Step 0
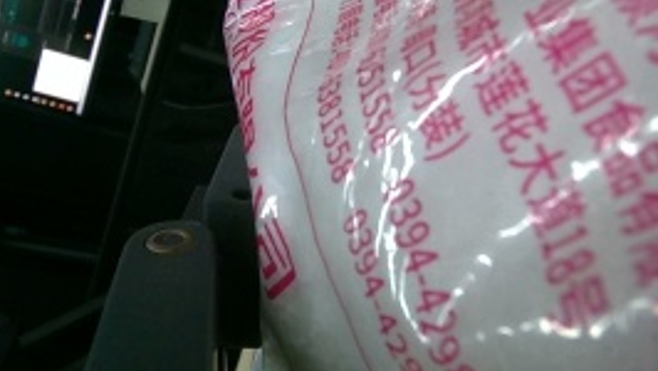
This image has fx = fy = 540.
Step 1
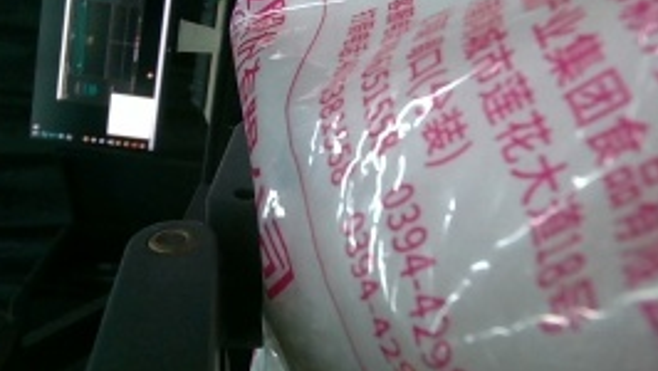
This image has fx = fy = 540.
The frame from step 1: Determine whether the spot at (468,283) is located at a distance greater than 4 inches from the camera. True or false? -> False
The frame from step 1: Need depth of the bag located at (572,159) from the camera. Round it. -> 2 inches
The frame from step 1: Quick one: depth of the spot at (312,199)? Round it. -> 3 inches
